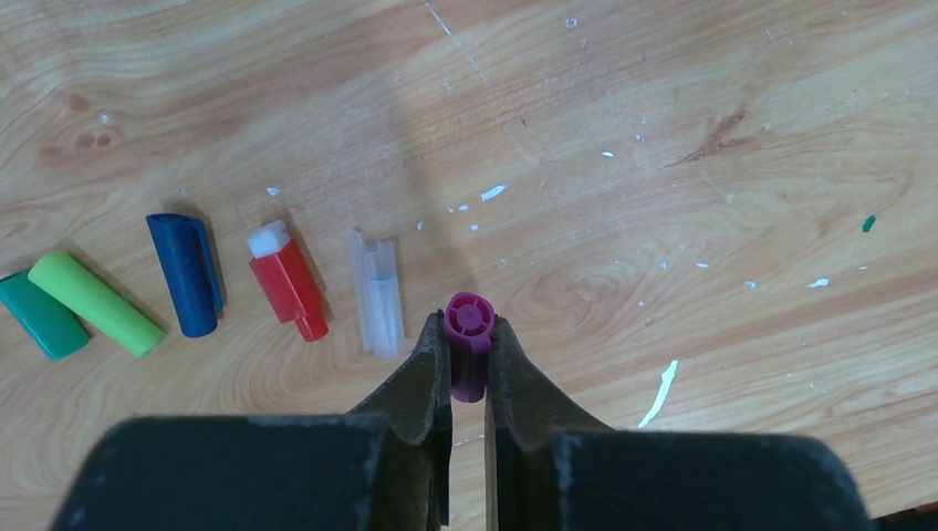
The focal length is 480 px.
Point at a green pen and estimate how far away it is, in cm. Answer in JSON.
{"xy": [60, 276], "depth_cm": 14.9}
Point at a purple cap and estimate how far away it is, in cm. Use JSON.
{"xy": [470, 314], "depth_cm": 12.8}
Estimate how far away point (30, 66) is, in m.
0.134
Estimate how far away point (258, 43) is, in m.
0.135
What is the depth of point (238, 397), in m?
0.181
